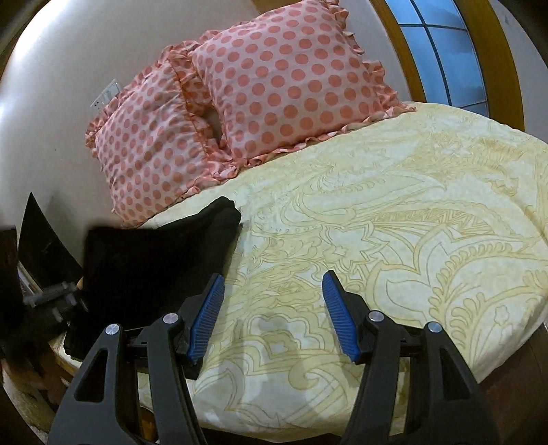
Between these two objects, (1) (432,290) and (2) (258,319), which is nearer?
(1) (432,290)

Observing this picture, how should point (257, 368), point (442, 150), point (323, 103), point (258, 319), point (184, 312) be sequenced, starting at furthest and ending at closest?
point (323, 103), point (442, 150), point (258, 319), point (257, 368), point (184, 312)

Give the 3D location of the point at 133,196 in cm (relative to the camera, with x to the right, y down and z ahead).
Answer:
(-42.2, -8.1, 53.5)

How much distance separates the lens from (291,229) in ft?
0.66

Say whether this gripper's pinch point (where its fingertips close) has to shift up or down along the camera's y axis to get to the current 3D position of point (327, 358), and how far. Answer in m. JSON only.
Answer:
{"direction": "down", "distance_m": 0.036}

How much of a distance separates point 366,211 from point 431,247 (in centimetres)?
7.1

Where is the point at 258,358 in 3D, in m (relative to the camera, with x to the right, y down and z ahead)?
(-0.009, 0.082, 0.109)

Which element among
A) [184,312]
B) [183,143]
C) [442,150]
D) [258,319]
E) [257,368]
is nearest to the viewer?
[184,312]

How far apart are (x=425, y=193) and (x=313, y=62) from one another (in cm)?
36.4

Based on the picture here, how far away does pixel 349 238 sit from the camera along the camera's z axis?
0.16 meters

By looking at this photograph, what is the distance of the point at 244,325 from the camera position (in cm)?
13.4

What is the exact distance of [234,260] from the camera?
203mm

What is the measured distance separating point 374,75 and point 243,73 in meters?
0.31

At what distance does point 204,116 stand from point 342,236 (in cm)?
55.1

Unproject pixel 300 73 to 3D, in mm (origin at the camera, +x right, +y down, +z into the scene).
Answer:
(57, -306, 352)

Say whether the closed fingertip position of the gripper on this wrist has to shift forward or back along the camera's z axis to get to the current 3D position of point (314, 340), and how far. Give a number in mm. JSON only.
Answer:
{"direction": "back", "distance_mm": 24}

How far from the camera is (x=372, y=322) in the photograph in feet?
0.23

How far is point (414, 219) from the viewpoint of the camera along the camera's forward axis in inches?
5.44

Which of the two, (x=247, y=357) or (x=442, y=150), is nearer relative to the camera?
(x=247, y=357)

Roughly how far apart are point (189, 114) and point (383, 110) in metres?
0.49

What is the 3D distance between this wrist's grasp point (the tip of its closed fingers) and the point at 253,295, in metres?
0.04

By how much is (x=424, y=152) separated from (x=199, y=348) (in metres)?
0.29

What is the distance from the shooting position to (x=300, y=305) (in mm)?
129

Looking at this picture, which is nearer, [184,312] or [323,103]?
[184,312]

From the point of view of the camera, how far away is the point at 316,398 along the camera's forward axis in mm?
77

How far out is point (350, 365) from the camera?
0.276 feet

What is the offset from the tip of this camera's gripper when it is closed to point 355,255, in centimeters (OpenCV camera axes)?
(5.8, -1.3, 1.3)
